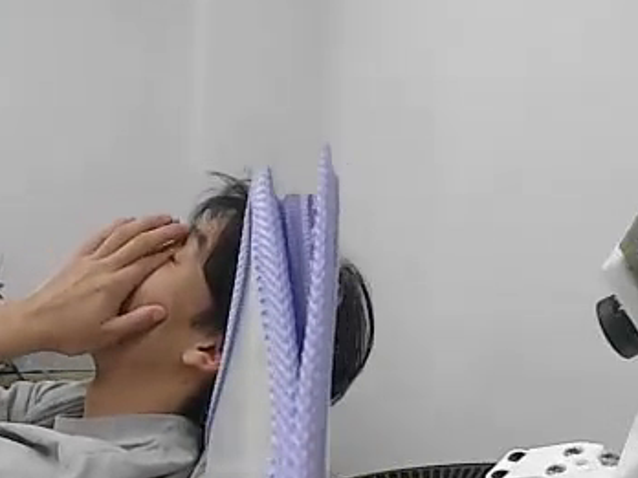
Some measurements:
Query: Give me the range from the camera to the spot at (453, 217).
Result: 1.44 meters.
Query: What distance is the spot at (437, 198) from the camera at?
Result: 1.49 meters.
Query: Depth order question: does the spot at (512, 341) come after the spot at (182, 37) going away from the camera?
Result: No.
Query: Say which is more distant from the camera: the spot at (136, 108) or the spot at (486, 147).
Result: The spot at (136, 108).
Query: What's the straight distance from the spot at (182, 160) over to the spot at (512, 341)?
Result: 1.08 meters.
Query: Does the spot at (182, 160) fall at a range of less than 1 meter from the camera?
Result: No.
